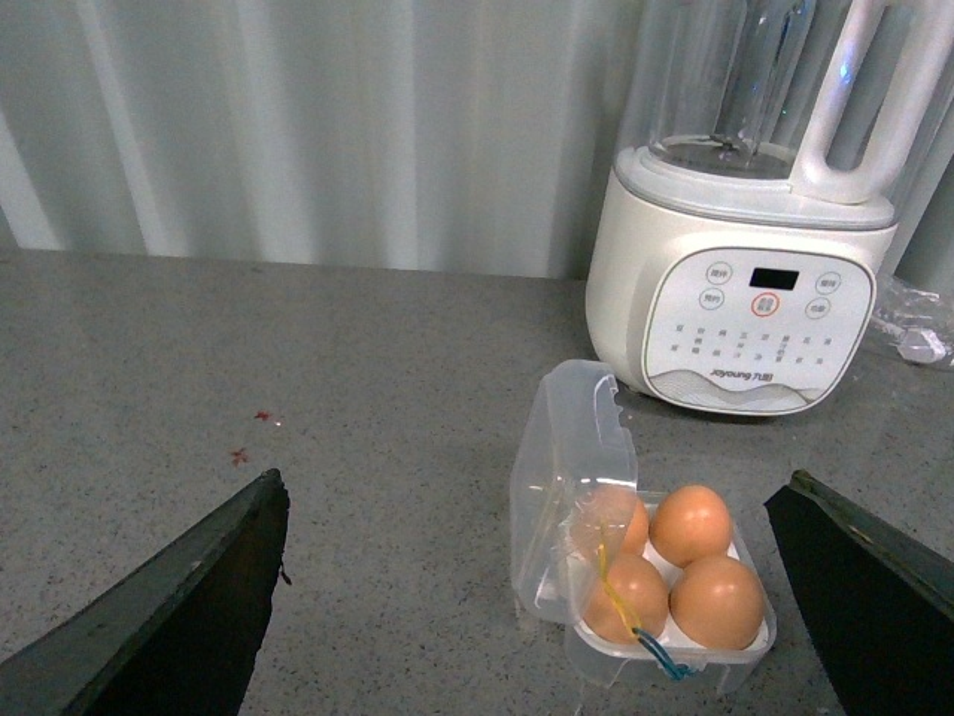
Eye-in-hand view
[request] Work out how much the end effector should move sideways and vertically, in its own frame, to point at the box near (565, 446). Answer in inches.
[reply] Move 1.1 in right and 3.2 in down.
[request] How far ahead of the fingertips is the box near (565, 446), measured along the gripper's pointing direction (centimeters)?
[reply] 11.7 cm from the fingertips.
